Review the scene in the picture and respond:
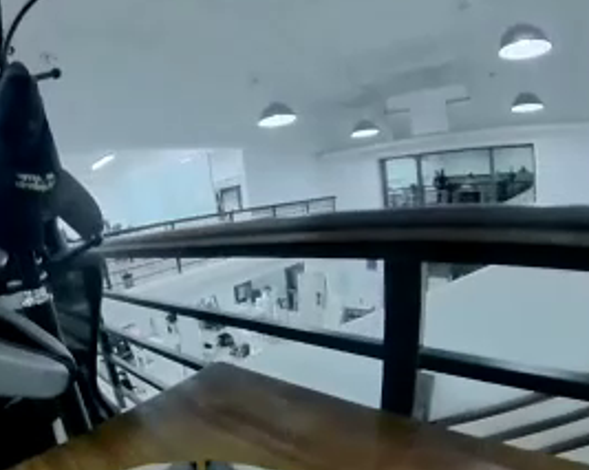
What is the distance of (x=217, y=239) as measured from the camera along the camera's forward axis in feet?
2.431

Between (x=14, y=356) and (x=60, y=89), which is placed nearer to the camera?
(x=14, y=356)

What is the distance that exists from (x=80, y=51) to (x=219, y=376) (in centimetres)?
402.4

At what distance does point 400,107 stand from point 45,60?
537.7 cm

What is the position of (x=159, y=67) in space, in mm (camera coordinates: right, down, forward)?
(-1565, -2177, 3877)

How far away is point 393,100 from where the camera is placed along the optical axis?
595.7cm

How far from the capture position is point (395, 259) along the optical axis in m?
0.529

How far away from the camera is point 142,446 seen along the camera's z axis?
1.276 ft

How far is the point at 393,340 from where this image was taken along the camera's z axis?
0.551 m

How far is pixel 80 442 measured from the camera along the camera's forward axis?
0.387 meters

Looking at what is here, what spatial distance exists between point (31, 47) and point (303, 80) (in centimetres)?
385.5

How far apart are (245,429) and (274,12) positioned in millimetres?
4505

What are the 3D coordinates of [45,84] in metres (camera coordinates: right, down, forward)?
(-2.578, -1.800, 2.952)

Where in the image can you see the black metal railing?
(550, 252)

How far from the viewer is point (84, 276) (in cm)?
72.1

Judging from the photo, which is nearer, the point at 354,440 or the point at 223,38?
the point at 354,440

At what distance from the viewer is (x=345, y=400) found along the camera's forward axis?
50.8cm

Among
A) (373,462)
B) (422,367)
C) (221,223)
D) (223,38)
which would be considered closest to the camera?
(373,462)
